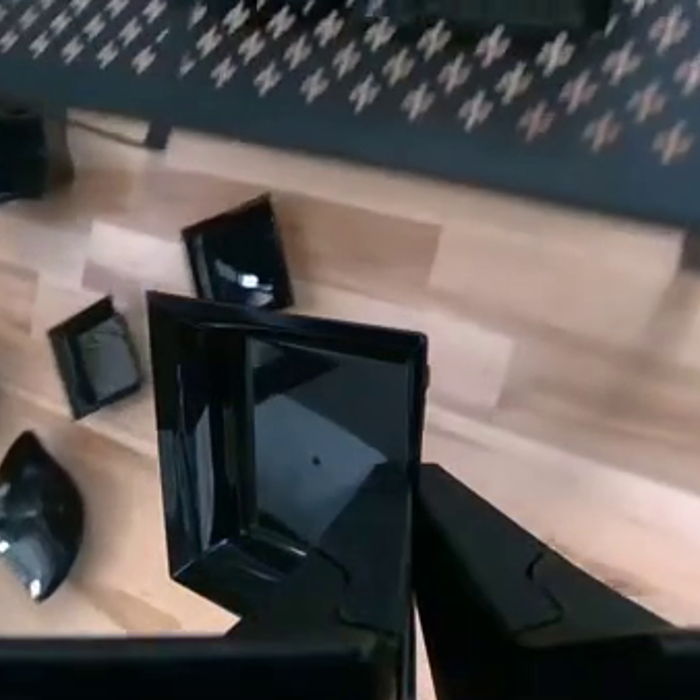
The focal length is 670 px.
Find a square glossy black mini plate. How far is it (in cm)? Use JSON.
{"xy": [88, 340], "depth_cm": 42.3}
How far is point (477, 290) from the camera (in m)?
0.327
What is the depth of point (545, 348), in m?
0.316
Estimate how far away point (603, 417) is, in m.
0.306
